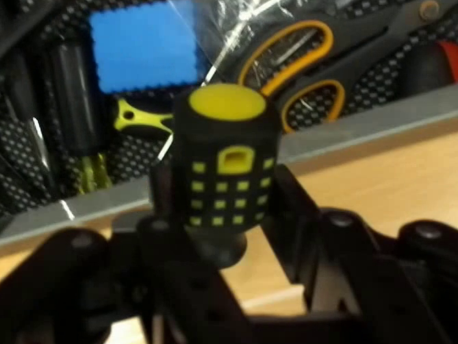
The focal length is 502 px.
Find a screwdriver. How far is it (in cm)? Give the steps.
Location: (224, 163)
Edge pixels: (222, 234), (229, 84)
Span in the image = √((229 - 222)² + (234 - 84)²) = 150 px
True span ≈ 4.6 cm
Distance = focal length × true span / span in the image = 502 × 4.6 / 150 = 15.4 cm
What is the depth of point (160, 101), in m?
0.320
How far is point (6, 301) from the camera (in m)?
0.096
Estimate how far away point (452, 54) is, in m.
0.282
